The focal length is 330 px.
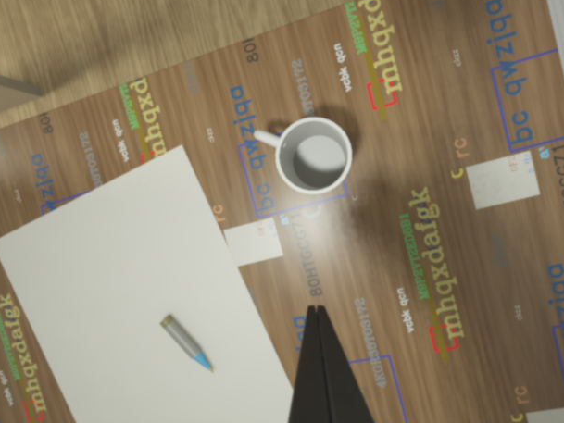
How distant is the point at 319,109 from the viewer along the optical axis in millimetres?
405

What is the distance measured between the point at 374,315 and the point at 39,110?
171.0cm

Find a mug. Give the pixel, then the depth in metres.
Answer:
[310, 155], 0.408 metres

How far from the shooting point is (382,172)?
40.0cm

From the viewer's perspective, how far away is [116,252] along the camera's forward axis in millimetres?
468

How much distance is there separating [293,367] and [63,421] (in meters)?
0.38

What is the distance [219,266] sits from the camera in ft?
1.46

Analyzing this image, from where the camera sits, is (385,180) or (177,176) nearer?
(385,180)

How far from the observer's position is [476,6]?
36.6 cm

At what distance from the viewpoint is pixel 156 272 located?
0.46 metres

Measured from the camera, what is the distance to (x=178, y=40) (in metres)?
1.35

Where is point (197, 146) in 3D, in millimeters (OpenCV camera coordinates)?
(-111, -85, 434)

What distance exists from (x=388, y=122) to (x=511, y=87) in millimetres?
138

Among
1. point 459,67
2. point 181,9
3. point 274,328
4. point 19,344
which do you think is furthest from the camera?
point 181,9

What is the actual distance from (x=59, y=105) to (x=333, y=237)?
156.5 cm

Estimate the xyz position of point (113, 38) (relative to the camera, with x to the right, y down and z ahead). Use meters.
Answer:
(-0.714, -0.733, 1.391)

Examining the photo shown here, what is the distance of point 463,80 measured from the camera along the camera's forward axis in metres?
0.38

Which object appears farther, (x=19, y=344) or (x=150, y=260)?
(x=19, y=344)

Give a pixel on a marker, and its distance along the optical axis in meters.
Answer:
(184,341), 0.447 meters
